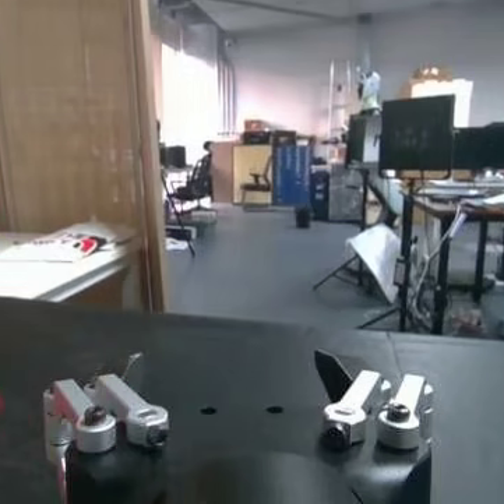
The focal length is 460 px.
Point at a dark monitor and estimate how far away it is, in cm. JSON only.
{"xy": [416, 130], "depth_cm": 205.1}
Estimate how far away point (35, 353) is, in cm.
58.1
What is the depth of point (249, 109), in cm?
670.6
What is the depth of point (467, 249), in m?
4.067
